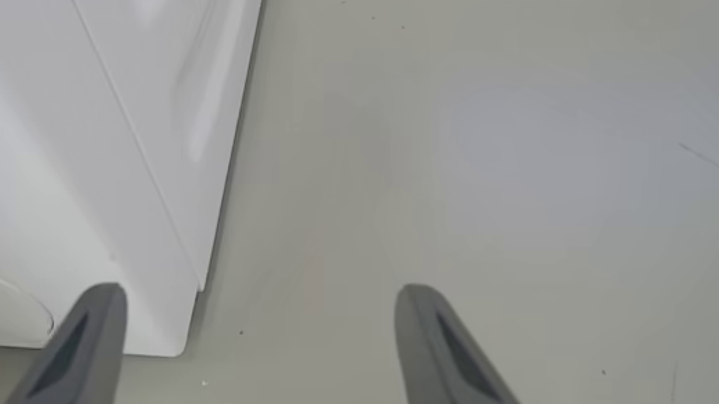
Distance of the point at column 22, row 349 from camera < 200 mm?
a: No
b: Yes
a
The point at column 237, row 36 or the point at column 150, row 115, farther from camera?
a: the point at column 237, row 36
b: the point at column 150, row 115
a
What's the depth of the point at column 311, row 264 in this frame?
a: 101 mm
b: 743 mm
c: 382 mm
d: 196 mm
c
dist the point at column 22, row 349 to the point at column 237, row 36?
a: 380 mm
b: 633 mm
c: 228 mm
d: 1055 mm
c
